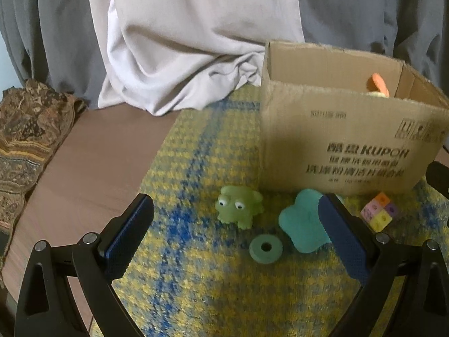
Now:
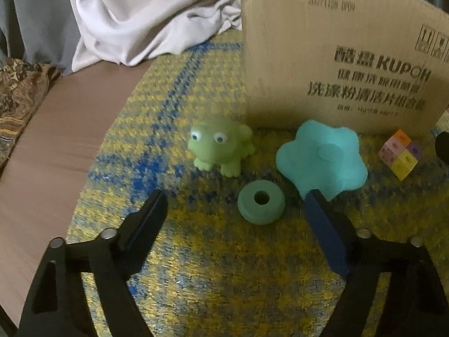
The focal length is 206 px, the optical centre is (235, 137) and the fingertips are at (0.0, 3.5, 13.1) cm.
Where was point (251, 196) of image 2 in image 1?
[259, 245]
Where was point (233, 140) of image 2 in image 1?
[248, 207]
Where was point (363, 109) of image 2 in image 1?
[349, 180]
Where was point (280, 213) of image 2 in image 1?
[279, 257]
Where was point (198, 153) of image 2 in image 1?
[223, 214]
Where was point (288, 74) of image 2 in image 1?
[291, 159]
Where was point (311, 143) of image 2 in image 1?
[305, 208]
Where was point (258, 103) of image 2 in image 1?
[268, 176]
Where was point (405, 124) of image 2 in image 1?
[387, 187]
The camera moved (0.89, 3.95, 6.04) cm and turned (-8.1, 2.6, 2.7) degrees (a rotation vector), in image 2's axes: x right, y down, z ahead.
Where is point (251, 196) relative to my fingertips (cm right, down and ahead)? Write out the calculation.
Match in image 1: (259, 245)
Lens distortion: too large to triangulate
Estimated depth: about 14.2 cm
Right of the camera = (x - centre x) * depth / focal length = (251 - 235) * 14.2 / 206 = 1.1 cm
Down from the camera = (y - centre y) * depth / focal length = (196 - 137) * 14.2 / 206 = 4.1 cm
Offset = (right, down, depth) - fingertips = (1.1, 4.1, 14.2) - (0.0, 3.5, 13.1) = (1.1, 0.6, 1.1) cm
If I closed now, would that point be between the fingertips? maybe
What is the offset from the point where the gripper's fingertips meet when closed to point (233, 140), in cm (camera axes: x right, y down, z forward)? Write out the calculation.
Match in image 1: (248, 207)
Lens distortion: too large to triangulate
Estimated depth: about 15.1 cm
Right of the camera = (x - centre x) * depth / focal length = (233 - 235) * 15.1 / 206 = -0.1 cm
Down from the camera = (y - centre y) * depth / focal length = (140 - 137) * 15.1 / 206 = 0.2 cm
Offset = (right, down, depth) - fingertips = (-0.1, 0.2, 15.1) - (0.0, 3.5, 13.1) = (-0.1, -3.3, 2.0) cm
If I closed now, would that point be between the fingertips? no
